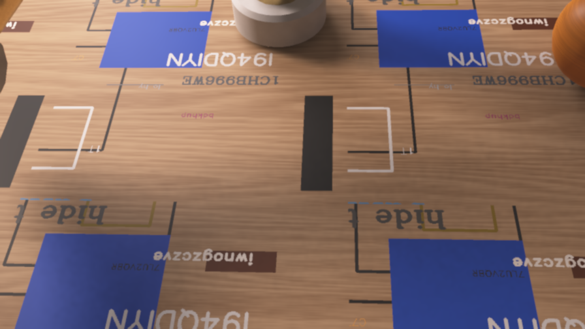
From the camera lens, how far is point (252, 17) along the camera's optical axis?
53.5 centimetres

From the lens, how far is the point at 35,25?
0.59 meters

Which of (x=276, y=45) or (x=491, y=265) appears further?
(x=276, y=45)

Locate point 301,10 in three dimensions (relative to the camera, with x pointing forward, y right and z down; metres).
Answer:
(0.533, 0.007, -0.128)

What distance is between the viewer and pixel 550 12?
569 millimetres

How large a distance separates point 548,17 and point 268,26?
24.8 cm

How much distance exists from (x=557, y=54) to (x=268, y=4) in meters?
0.23

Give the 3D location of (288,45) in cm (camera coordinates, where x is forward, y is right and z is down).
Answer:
(55.2, -0.3, -10.2)

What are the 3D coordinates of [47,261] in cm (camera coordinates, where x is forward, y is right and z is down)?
(43.8, -16.7, 6.6)

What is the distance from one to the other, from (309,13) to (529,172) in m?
0.22

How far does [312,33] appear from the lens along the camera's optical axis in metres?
0.56

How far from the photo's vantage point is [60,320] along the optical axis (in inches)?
16.17

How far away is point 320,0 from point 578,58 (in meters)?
0.21

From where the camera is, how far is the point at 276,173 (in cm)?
47.5

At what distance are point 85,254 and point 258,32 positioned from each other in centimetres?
23.2

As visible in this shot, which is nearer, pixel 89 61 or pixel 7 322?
pixel 7 322

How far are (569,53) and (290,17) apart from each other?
0.22 m

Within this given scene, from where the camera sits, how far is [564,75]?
52.2 cm

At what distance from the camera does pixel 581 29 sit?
46.7 centimetres

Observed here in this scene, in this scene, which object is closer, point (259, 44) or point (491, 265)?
point (491, 265)

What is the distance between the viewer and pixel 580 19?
46.9 centimetres
